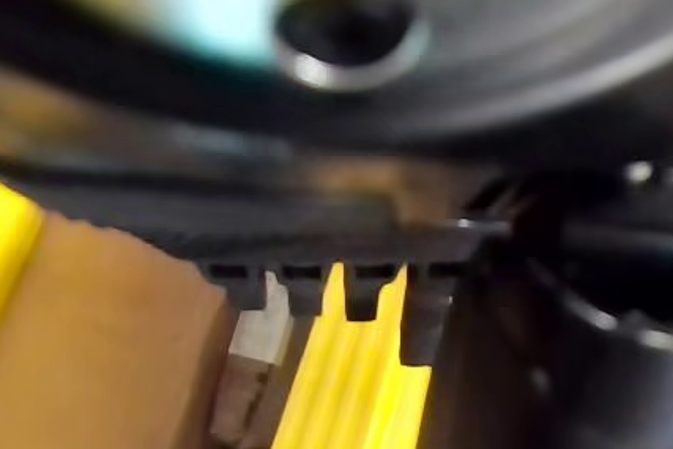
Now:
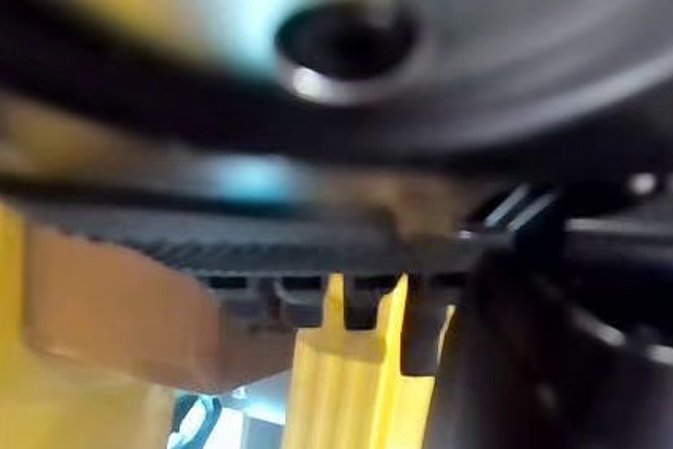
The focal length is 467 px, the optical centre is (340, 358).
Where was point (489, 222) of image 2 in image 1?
on the gripper
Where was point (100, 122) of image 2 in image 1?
on the gripper
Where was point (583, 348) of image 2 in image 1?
on the gripper
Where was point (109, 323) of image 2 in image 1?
out of view
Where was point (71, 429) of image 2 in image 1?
out of view
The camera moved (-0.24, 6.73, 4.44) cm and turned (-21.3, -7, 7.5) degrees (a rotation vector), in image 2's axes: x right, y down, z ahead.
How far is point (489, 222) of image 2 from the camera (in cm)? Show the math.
Match in image 1: it moves with the camera, so can't triangulate
Depth ≈ 5.5 cm
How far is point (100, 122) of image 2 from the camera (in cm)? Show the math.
Match in image 1: it moves with the camera, so can't triangulate
Depth ≈ 4.3 cm
